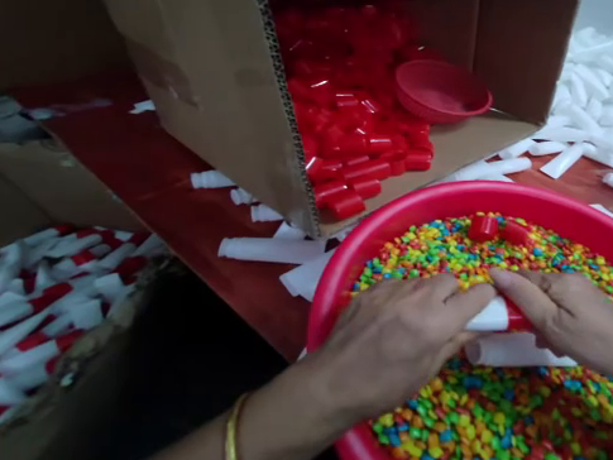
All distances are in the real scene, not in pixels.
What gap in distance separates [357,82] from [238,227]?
289 millimetres

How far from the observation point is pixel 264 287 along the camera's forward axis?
1.487ft

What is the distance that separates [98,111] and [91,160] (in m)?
0.130

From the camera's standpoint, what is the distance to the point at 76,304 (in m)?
0.790

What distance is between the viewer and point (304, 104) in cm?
41.4

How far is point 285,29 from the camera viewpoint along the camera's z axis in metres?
0.474

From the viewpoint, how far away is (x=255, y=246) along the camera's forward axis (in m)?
0.467

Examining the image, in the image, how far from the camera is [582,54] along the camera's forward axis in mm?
595

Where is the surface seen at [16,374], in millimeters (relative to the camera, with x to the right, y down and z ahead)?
(-326, 207, 693)

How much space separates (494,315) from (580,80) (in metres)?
0.663

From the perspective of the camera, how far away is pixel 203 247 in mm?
478

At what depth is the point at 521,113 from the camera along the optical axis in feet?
1.575

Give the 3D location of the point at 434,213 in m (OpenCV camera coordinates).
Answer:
(0.128, -0.018, 0.404)

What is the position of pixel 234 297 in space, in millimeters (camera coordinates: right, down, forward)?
(-60, 78, 452)

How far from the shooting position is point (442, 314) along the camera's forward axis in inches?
9.81
